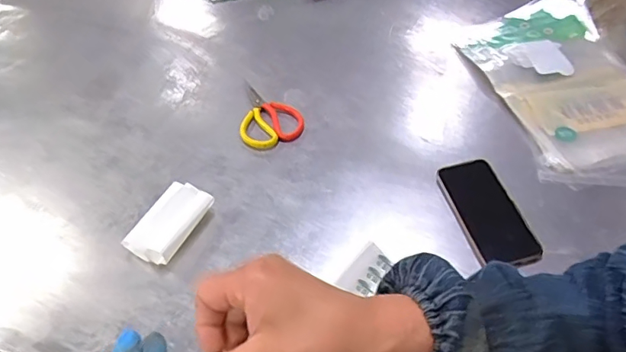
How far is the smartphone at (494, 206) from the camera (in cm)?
61.8
